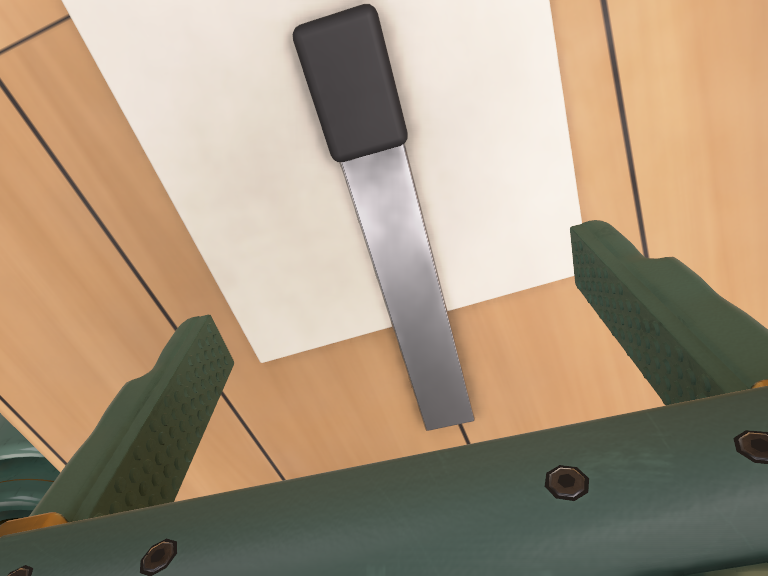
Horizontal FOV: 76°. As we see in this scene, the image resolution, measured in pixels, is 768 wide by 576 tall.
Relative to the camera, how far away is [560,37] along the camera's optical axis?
20.0 cm

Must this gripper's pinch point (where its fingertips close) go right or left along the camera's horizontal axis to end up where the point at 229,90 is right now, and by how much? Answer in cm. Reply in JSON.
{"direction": "left", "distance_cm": 6.6}

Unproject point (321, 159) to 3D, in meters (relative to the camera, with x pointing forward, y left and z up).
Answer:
(0.219, 0.028, 0.057)

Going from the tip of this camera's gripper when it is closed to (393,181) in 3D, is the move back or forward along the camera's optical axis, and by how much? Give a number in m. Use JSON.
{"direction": "forward", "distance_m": 0.068}

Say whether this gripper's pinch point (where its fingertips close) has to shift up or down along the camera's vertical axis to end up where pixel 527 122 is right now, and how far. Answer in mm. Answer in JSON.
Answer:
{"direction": "up", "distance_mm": 75}

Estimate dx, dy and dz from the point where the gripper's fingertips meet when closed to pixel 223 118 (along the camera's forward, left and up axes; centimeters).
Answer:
(5.8, 7.0, 7.6)

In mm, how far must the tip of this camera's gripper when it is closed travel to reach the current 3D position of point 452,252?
96

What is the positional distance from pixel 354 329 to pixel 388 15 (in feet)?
0.481

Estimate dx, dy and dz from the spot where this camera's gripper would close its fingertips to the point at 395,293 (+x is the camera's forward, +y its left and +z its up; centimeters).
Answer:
(9.5, -0.4, 0.1)

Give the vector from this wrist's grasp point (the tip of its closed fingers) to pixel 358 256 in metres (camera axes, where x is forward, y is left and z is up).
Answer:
(0.089, 0.014, 0.019)

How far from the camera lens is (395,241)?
9.24 inches

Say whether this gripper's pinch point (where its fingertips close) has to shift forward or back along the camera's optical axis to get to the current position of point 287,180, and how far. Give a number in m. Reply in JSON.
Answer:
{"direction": "forward", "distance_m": 0.071}

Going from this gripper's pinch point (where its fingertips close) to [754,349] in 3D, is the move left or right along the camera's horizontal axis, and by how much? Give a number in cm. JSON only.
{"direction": "right", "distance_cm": 6.0}

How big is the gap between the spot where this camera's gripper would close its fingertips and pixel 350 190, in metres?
0.087

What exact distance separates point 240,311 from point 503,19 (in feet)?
0.591

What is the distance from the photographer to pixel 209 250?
240 millimetres

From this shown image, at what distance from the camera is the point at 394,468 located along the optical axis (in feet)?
0.210

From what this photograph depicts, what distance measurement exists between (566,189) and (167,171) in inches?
7.13

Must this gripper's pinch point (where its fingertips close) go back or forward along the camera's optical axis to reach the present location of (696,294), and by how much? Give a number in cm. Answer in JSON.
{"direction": "back", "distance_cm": 5.4}

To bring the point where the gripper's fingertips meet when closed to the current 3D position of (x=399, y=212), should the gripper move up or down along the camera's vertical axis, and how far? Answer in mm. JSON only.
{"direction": "up", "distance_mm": 38}
